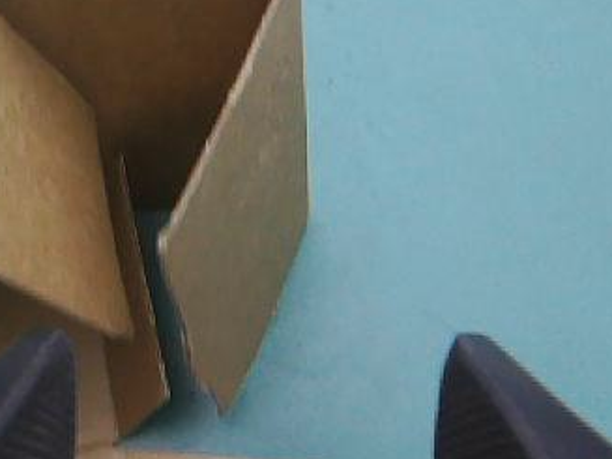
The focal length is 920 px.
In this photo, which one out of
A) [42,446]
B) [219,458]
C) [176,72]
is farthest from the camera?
[219,458]

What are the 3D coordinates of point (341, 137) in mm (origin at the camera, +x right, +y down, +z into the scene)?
(17, -43, 435)

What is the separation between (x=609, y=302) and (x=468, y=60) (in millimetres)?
127

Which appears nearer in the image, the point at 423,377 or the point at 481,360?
the point at 481,360

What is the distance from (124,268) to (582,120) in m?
0.22

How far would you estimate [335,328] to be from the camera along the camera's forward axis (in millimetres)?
410

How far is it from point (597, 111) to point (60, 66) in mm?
255

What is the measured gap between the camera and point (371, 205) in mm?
426

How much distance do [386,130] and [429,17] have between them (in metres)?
0.06

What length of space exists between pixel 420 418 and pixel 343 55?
0.17 metres

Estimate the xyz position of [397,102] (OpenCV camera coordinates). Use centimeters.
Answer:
(4.4, -6.1, 44.0)

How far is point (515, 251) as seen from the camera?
0.42m

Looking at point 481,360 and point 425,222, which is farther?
point 425,222

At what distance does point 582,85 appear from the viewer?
443mm

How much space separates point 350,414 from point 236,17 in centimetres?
18.8

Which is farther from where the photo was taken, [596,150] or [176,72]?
[596,150]

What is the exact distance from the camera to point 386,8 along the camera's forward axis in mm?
453

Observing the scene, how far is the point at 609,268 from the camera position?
42.0 cm

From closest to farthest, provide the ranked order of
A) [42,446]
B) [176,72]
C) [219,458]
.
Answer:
[42,446], [176,72], [219,458]

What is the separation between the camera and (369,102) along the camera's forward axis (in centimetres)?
44.0

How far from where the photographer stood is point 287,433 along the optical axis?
0.40 meters

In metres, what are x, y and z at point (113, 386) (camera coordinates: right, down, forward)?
(-0.082, 0.067, 0.398)

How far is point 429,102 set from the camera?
0.44 meters
